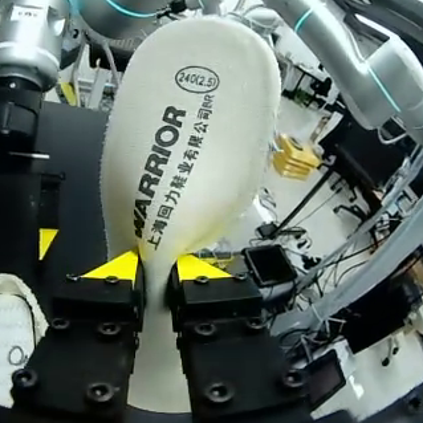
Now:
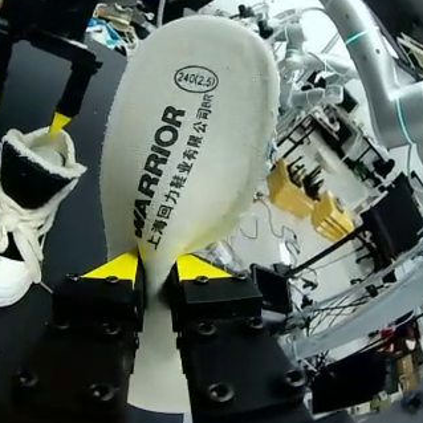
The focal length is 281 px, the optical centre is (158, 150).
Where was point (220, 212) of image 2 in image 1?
moved
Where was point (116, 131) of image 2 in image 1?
moved
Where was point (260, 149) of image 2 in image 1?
moved
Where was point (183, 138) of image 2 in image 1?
moved
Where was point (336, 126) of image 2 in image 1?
hidden
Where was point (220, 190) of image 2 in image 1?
moved
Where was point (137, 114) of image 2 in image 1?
moved
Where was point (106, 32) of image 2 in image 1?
hidden
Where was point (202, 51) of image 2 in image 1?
moved
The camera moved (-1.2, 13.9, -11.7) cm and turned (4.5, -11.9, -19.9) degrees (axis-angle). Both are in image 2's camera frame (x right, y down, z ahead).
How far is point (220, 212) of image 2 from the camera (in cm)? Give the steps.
Same point in image 1: it moved, so can't triangulate
Depth by eye ~ 9.7 cm
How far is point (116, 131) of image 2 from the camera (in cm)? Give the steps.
Same point in image 1: it moved, so can't triangulate
Depth by eye ~ 10.6 cm
